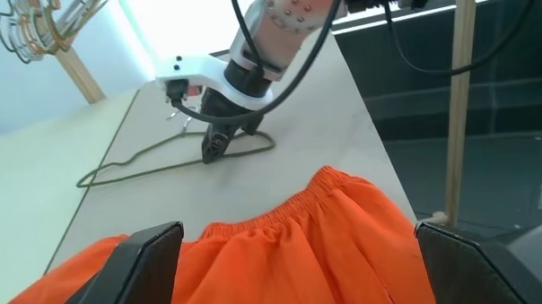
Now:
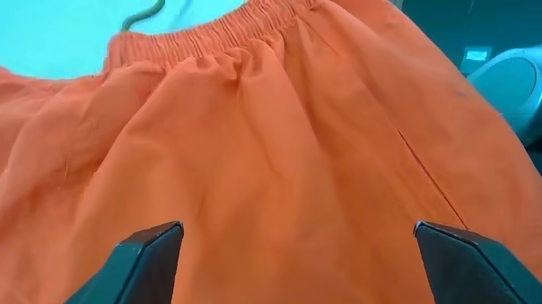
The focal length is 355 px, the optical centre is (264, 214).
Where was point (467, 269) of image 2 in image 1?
on the gripper
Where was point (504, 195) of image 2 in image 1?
out of view
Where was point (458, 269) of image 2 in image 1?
on the gripper
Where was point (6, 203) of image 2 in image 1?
out of view
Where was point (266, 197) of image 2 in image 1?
out of view
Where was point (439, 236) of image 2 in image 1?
on the gripper
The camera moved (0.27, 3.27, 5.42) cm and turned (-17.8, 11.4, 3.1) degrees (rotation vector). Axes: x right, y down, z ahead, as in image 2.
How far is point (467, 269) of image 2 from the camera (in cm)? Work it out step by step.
Same point in image 1: it moves with the camera, so can't triangulate
Depth by eye ≈ 8.1 cm
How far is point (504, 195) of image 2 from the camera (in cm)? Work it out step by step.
Same point in image 1: out of view, so can't triangulate
Depth by eye ≈ 14.9 cm
